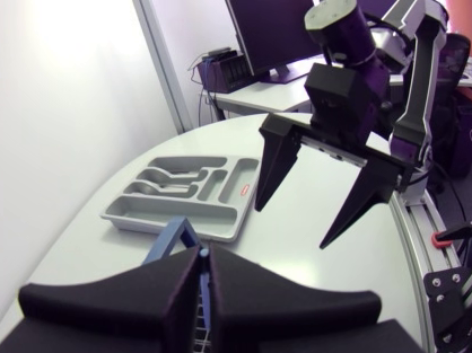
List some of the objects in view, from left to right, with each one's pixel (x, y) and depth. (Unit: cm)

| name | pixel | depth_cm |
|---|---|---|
| gray cutlery tray | [216, 194] | 57.7 |
| black computer monitor | [271, 34] | 118.4 |

